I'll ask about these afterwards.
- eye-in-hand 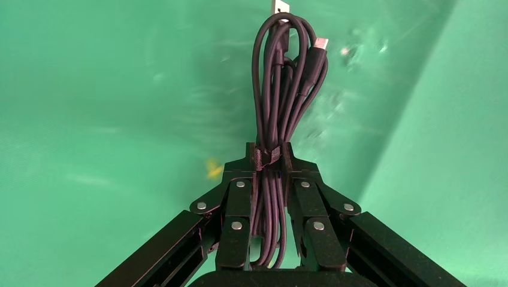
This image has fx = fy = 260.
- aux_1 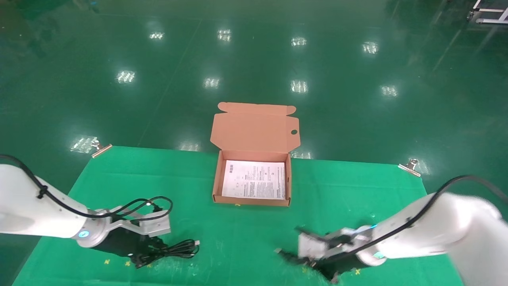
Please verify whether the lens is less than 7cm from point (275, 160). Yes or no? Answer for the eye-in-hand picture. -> no
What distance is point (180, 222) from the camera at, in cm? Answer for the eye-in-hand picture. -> 9.8cm
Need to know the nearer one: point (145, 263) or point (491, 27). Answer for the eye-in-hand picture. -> point (145, 263)
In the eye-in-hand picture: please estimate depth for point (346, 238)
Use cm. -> 10.4cm
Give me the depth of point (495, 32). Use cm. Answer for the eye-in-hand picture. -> 21.5cm
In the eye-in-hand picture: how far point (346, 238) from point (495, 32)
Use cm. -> 23.7cm
